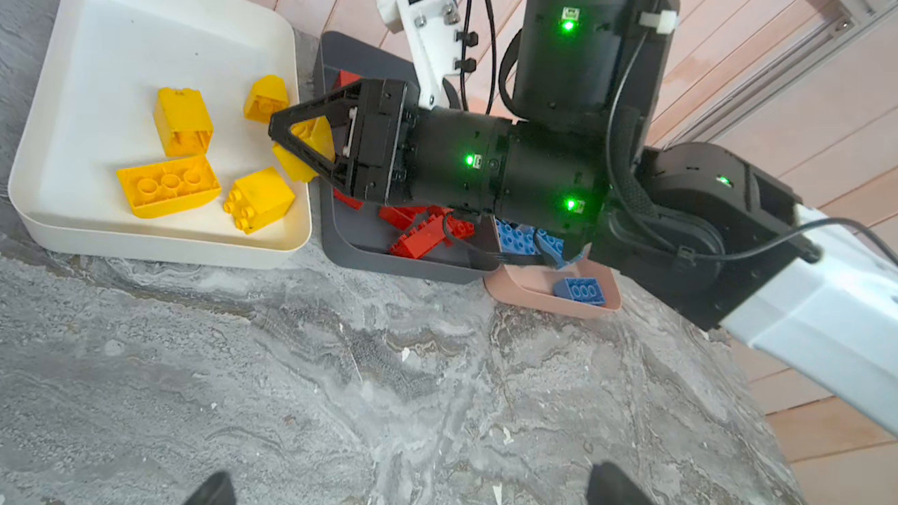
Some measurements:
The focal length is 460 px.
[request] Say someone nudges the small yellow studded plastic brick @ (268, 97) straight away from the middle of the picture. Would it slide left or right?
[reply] Left
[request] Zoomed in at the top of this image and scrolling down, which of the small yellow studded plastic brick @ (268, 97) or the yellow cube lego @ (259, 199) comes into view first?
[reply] The small yellow studded plastic brick
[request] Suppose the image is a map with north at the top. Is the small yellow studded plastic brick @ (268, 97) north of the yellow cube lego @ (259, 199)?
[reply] Yes
